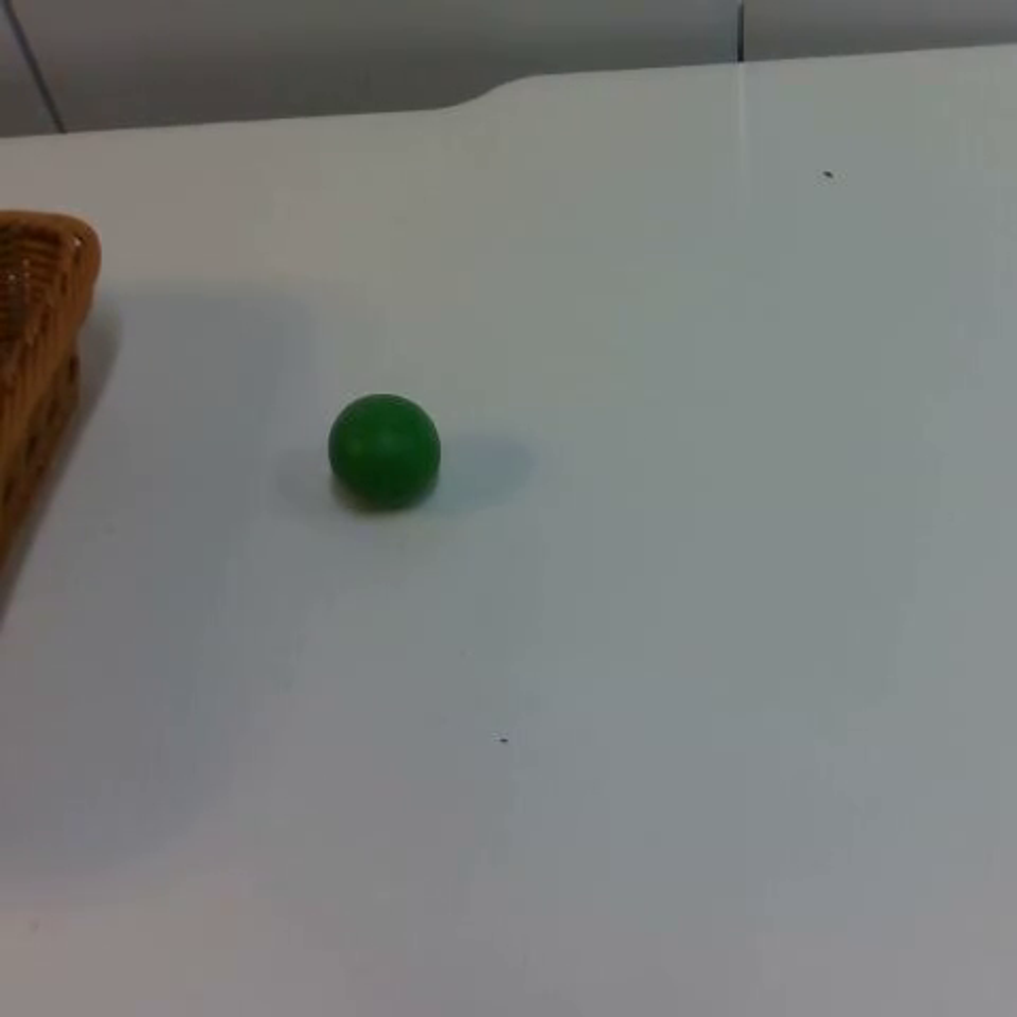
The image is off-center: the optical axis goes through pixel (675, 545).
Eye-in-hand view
[request] Compute the position of the green ball relative to the camera in inches. Axis convention: x forward, y left, z up.
[reply] (19.5, 4.4, 1.6)
